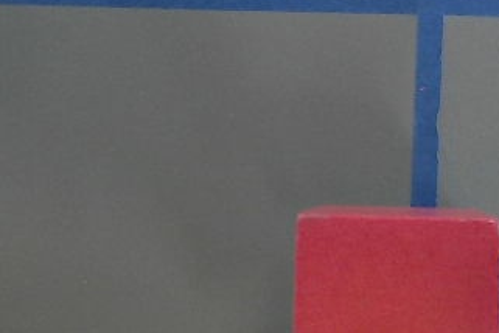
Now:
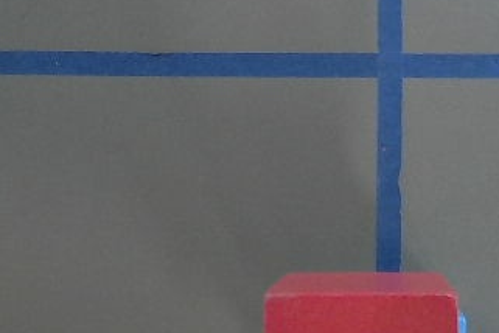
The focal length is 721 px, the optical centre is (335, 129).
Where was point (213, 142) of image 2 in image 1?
[246, 78]
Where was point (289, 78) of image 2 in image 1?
[326, 14]
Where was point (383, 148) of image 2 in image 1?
[421, 88]
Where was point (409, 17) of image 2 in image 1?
out of view
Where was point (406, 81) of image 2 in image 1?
[447, 19]
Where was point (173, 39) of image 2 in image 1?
out of view
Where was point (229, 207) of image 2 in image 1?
[260, 145]
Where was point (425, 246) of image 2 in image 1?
[462, 190]
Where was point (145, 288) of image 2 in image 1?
[173, 225]
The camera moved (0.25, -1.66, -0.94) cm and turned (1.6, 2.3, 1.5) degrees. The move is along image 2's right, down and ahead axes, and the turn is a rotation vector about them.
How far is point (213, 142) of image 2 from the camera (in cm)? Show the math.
Match in image 1: (246, 78)
Lens distortion: small
With the camera's turn undone = (246, 78) rotated by (-1.6, -2.3, -1.5) degrees = (216, 101)
Shift in y = 101 − 142 = -41 px
Pixels from centre = 101 − 129 = -28 px
Depth = (focal length × move down − pixels from centre × move ahead) / shift = (721 × (-1.66) − (-28) × (-0.94)) / (-41) = (-1196.86 − 26.32) / (-41) = -1223.18 / (-41) = 29.8 cm
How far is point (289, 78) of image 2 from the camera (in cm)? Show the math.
Match in image 1: (326, 14)
Lens distortion: small
With the camera's turn undone = (326, 14) rotated by (-1.6, -2.3, -1.5) degrees = (294, 35)
Shift in y = 35 − 78 = -43 px
Pixels from centre = 35 − 129 = -94 px
Depth = (focal length × move down − pixels from centre × move ahead) / shift = (721 × (-1.66) − (-94) × (-0.94)) / (-43) = (-1196.86 − 88.36) / (-43) = -1285.22 / (-43) = 29.9 cm
